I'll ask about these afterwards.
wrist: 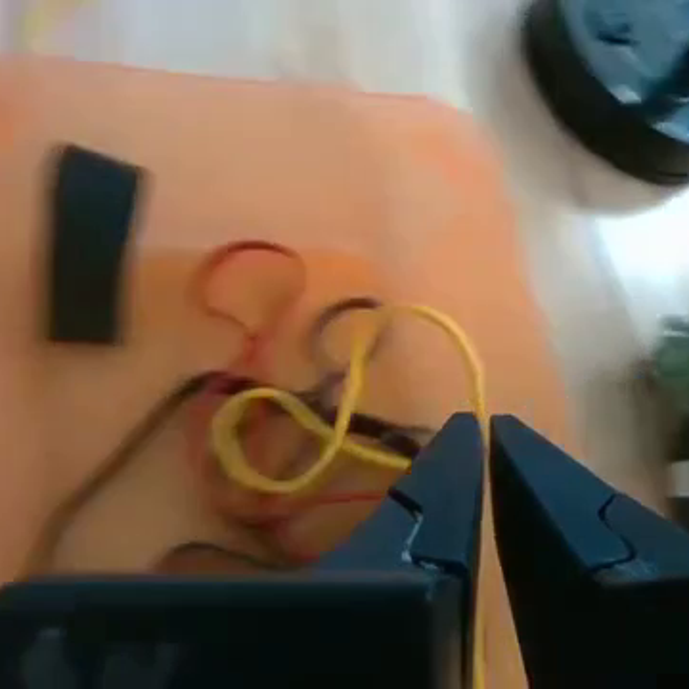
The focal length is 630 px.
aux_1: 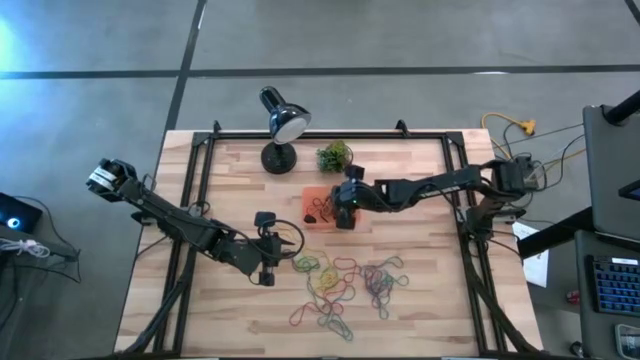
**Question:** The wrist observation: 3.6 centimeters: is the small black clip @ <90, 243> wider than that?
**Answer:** No

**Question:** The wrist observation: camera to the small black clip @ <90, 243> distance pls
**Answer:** Approximately 14.6 centimeters

